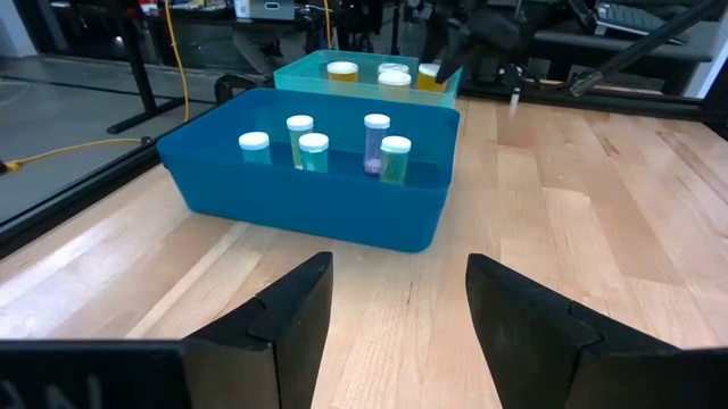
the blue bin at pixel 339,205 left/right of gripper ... left
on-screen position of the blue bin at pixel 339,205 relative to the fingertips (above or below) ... above
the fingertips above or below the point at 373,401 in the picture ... above
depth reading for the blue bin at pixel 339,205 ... 30 centimeters
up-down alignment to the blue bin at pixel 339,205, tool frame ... 4 centimeters down
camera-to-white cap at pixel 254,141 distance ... 34 centimeters
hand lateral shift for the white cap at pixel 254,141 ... 11 centimeters left
